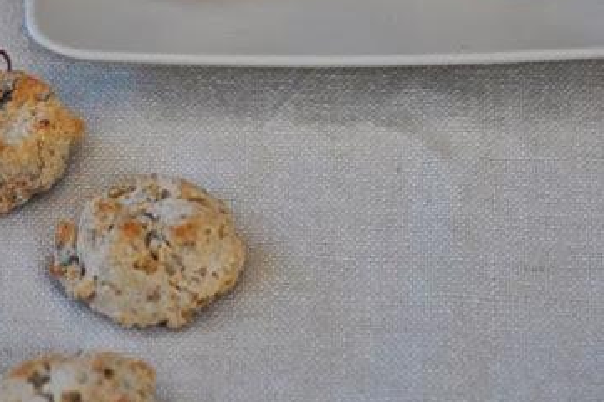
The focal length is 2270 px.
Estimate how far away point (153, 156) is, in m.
0.680
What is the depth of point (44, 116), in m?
0.667
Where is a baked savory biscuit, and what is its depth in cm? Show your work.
Location: (149, 252)
Opposite edges: (52, 262), (241, 242)
Apparent size = √((241 - 52)² + (262 - 242)²) = 190 px
True size ≈ 5.4 cm
Distance from the camera = focal length × true size / apparent size = 2270 × 5.4 / 190 = 64.5 cm
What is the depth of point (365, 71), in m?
0.694
